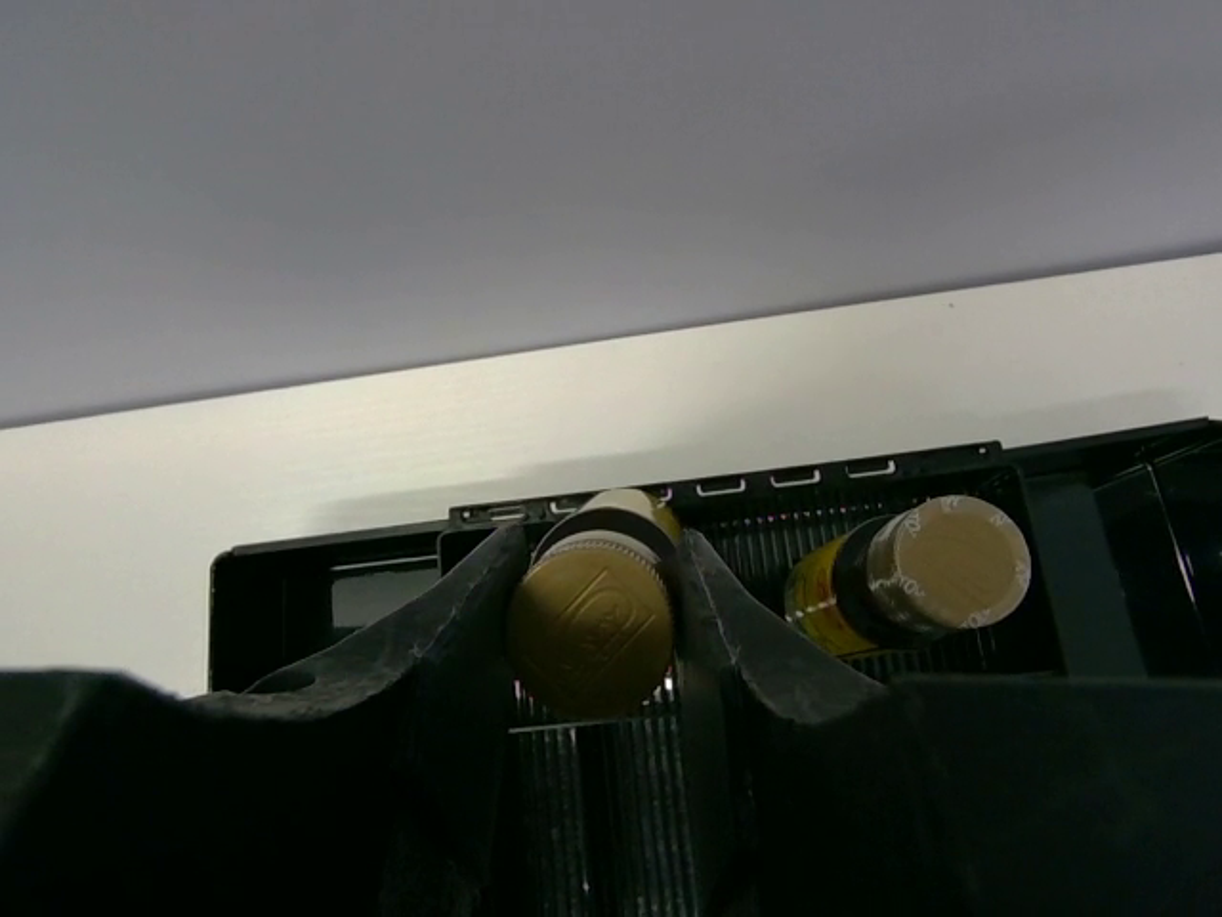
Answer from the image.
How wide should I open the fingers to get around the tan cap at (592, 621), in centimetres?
Maybe 2.5 centimetres.
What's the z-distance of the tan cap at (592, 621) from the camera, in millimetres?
About 113 millimetres from the camera.
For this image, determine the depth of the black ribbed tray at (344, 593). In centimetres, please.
It's roughly 32.3 centimetres from the lens.
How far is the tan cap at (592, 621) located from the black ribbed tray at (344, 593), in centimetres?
About 24.2 centimetres.
